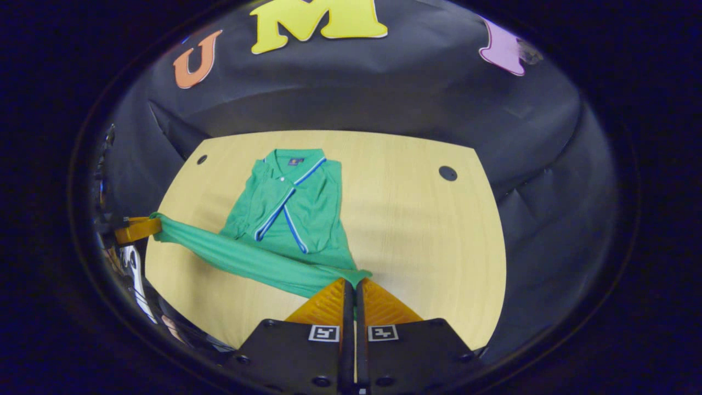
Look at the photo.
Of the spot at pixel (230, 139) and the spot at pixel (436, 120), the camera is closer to the spot at pixel (436, 120).
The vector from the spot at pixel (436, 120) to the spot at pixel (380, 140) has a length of 18 cm.
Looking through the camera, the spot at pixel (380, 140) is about 49 cm away.
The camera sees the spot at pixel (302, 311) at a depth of 8 cm.
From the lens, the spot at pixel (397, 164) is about 43 cm away.
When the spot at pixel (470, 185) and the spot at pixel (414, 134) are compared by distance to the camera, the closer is the spot at pixel (470, 185).
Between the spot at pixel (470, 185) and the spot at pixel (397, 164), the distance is 21 cm.
